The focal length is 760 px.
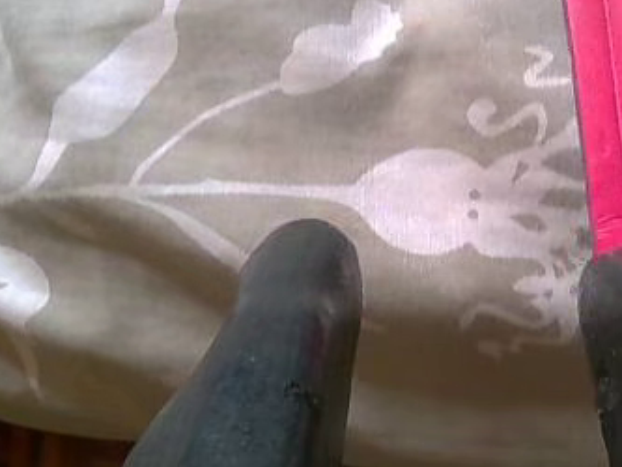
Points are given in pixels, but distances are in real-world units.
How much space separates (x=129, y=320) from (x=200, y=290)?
0.094 feet

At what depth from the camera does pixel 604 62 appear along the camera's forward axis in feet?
0.399

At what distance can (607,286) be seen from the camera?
90mm

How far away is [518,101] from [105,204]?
0.360ft

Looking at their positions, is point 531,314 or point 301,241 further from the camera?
point 531,314

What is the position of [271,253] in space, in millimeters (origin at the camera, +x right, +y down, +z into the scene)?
(-5, 3, 99)

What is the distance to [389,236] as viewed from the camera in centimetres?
15.5

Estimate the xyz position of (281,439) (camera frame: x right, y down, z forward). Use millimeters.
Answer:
(-2, 17, 61)

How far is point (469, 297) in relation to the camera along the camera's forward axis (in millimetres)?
149

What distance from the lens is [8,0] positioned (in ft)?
0.725

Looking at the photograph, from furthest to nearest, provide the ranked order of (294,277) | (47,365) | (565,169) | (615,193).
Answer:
(47,365)
(565,169)
(615,193)
(294,277)

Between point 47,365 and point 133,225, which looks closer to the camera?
point 133,225

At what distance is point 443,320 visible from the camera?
152 millimetres

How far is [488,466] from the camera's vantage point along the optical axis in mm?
167

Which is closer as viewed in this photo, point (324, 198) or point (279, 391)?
point (279, 391)

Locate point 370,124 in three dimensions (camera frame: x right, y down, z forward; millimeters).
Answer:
(13, -24, 163)

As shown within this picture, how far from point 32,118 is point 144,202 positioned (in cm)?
5.2

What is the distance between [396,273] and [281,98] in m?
0.050

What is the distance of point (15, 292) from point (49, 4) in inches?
3.22

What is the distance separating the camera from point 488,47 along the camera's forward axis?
0.147 m

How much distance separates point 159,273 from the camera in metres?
0.202

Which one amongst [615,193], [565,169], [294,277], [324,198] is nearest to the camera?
[294,277]
